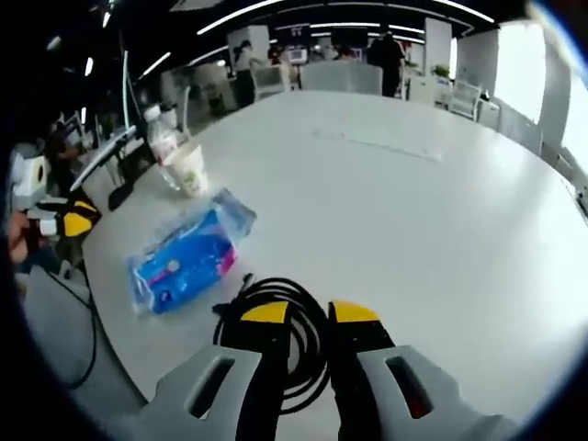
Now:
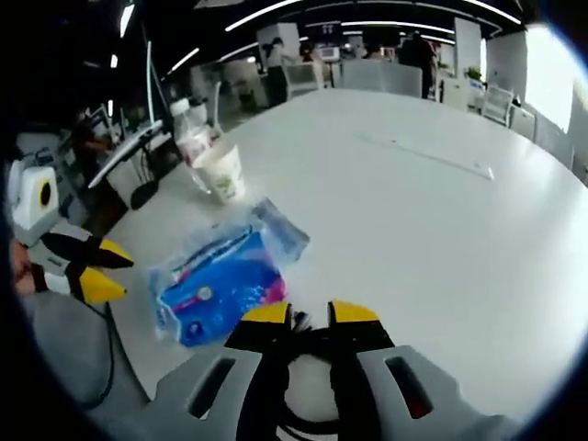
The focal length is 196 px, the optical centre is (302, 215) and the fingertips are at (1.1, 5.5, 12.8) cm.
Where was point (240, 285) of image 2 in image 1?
[200, 256]
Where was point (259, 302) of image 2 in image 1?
[215, 269]
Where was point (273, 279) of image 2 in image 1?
[226, 249]
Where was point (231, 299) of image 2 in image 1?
[193, 267]
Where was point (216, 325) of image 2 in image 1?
[182, 291]
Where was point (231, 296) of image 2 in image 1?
[194, 265]
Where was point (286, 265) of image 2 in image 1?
[238, 239]
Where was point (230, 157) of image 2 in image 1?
[194, 154]
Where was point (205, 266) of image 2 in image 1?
[173, 244]
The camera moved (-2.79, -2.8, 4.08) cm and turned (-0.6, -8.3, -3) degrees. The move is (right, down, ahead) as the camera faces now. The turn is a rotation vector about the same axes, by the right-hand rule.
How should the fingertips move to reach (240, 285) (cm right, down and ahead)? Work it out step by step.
Match in image 1: (200, 256)
Lens distortion: large, but it has little effect on this depth
Without the rotation = (200, 256) rotated by (0.6, 8.3, 3) degrees = (232, 247)
Parallax in y = 247 - 285 = -38 px
Pixels from centre = 247 - 215 = 32 px
Depth = (focal length × move down - pixels from centre × move ahead) / parallax = (196 × (-2.8) - 32 × 4.08) / (-38) = (-548.8 - 130.56) / (-38) = -679.36 / (-38) = 17.9 cm
Right of the camera ≈ -6.2 cm
Down from the camera ≈ 7.0 cm
From the fingertips = (right, down, depth) - fingertips = (-6.2, 7.0, 17.9) - (1.1, 5.5, 12.8) = (-7.3, 1.5, 5.1) cm
Would the fingertips close on that exact spot? no
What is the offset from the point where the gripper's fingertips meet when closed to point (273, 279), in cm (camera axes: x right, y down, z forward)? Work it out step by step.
Match in image 1: (226, 249)
Lens distortion: small
Without the rotation = (226, 249) rotated by (0.6, 8.3, 3) degrees = (256, 242)
Parallax in y = 242 - 279 = -37 px
Pixels from centre = 242 - 215 = 27 px
Depth = (focal length × move down - pixels from centre × move ahead) / parallax = (196 × (-2.8) - 27 × 4.08) / (-37) = (-548.8 - 110.16) / (-37) = -658.96 / (-37) = 17.8 cm
Right of the camera ≈ -2.8 cm
Down from the camera ≈ 6.2 cm
From the fingertips = (right, down, depth) - fingertips = (-2.8, 6.2, 17.8) - (1.1, 5.5, 12.8) = (-3.9, 0.7, 5.0) cm
Would the fingertips close on that exact spot? no
